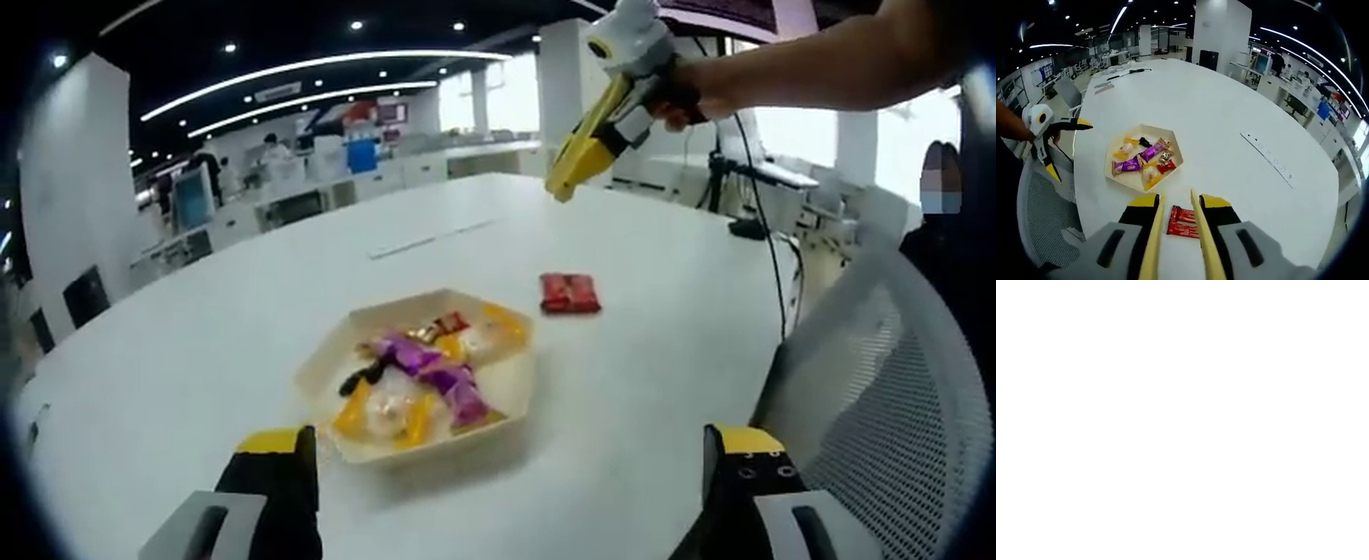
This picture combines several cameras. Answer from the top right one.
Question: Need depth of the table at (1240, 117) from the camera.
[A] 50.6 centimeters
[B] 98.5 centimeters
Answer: [A]

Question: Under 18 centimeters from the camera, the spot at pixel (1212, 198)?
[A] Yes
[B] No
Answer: [A]

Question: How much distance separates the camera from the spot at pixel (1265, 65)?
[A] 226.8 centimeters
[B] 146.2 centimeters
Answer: [B]

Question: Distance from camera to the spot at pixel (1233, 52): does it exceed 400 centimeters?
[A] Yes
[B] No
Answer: [B]

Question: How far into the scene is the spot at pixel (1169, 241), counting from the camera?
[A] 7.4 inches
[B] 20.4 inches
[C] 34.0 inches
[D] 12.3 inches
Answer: [A]

